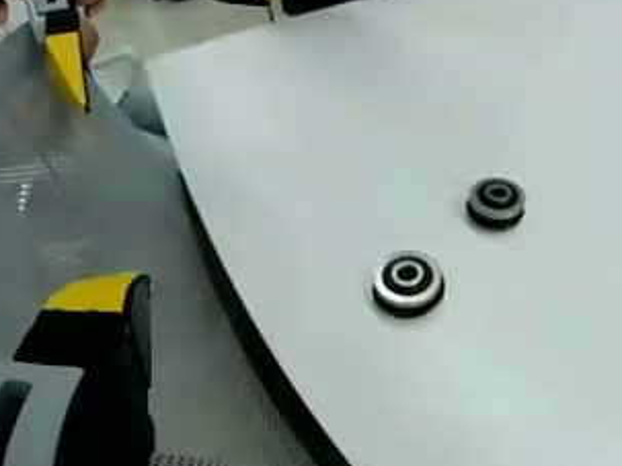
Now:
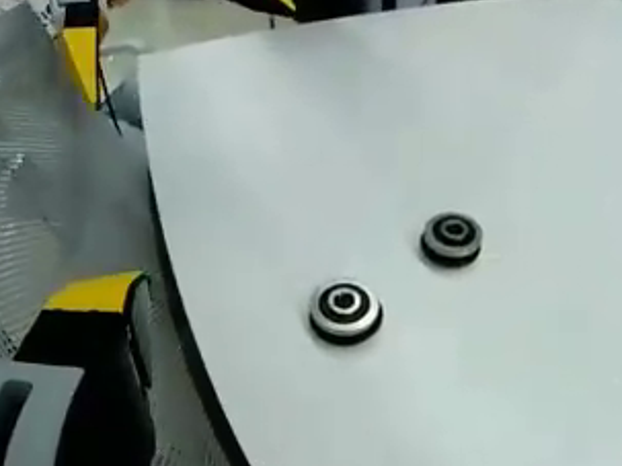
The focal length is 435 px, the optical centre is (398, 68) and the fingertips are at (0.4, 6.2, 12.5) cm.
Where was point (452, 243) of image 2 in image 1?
[497, 206]
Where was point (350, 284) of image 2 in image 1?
[411, 256]
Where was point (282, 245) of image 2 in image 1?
[330, 227]
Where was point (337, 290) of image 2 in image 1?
[400, 263]
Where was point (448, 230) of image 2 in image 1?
[493, 194]
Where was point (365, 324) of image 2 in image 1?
[428, 295]
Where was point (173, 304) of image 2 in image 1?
[224, 296]
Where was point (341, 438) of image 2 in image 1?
[423, 409]
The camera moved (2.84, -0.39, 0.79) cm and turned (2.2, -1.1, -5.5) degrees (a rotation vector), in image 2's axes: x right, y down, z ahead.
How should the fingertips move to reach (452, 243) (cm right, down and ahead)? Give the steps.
In image 1: (497, 206)
Lens distortion: small
Corrected for the turn = (497, 206) rotated by (-2.2, 1.1, 5.5) degrees = (492, 235)
Shift in x = 492 - 452 = 40 px
Pixels from centre = 492 - 398 = 94 px
Depth = (focal length · move right - pixels from centre · move ahead) / shift = (435 · 2.84 - 94 · 0.79) / 40 = (1235.4 - 74.26) / 40 = 1161.14 / 40 = 29.0 cm
Right of the camera ≈ 3.9 cm
Down from the camera ≈ 12.4 cm
Offset = (right, down, depth) - fingertips = (3.9, 12.4, 29.0) - (0.4, 6.2, 12.5) = (3.5, 6.2, 16.5) cm
Between the fingers? no
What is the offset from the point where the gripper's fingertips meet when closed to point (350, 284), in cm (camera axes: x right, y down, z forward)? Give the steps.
In image 1: (411, 256)
Lens distortion: too large to triangulate
Depth ≈ 24.3 cm
Right of the camera ≈ -3.0 cm
Down from the camera ≈ 13.3 cm
Offset = (right, down, depth) - fingertips = (-3.0, 13.3, 24.3) - (0.4, 6.2, 12.5) = (-3.4, 7.1, 11.8) cm
Between the fingers? no
